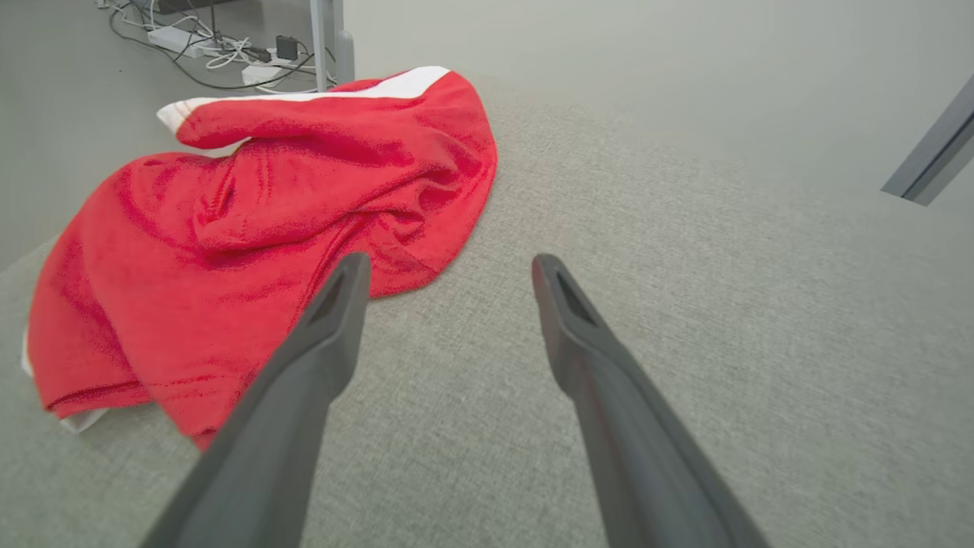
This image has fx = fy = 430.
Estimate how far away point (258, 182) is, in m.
0.204
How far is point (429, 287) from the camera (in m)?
0.203
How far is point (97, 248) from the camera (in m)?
0.186
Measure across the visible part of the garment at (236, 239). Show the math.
Real size ~ 27.4 cm
Edge pixels: (37, 387), (459, 75)
Size in pixels = sqrt((459 - 37)**2 + (387 - 75)**2) = 525 px
